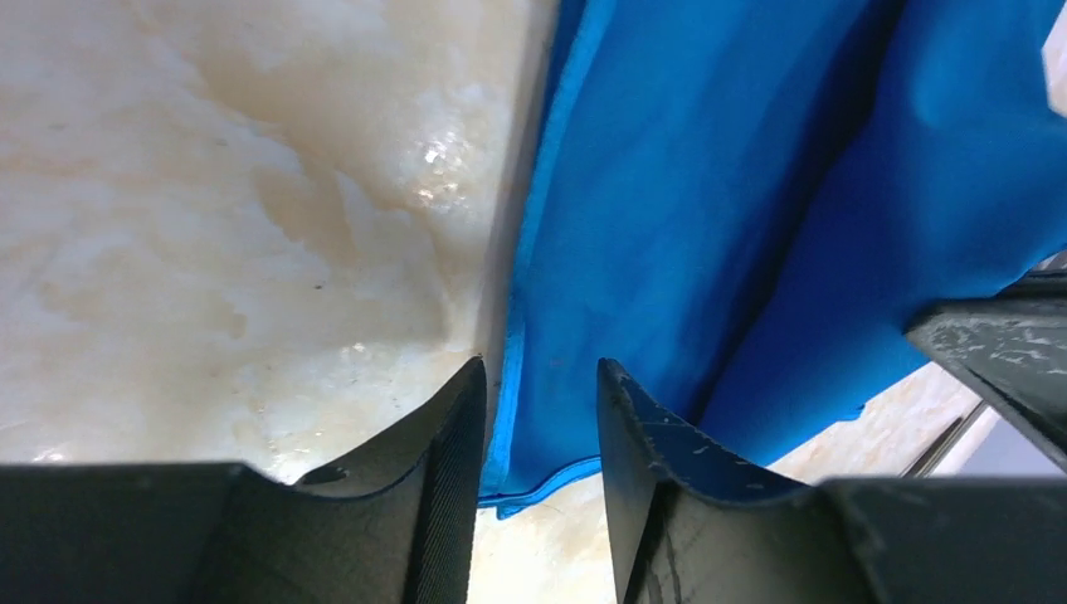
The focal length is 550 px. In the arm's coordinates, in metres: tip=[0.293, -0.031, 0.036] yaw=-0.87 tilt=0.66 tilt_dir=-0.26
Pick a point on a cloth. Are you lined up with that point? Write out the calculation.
Cloth: at (802, 157)
Where the gripper would land if lowered straight down: (504, 336)
Error right in the picture ≈ 0.118 m
Error up in the picture ≈ 0.041 m
Picture right, in the arm's axes = (cos(yaw), sin(yaw)) = (cos(-0.87), sin(-0.87)) = (0.645, -0.764)
Picture up, in the arm's axes = (-sin(yaw), cos(yaw)) = (0.764, 0.645)
Move = error right * picture right + error up * picture up = 0.118 * (0.645, -0.764) + 0.041 * (0.764, 0.645) = (0.107, -0.064) m
New position = tip + move = (0.293, -0.031) + (0.107, -0.064) = (0.400, -0.095) m
Length of the move = sqrt(0.107^2 + (-0.064)^2) = 0.125 m
Lined up (within 0.02 m)? 0.125 >= 0.02, so no
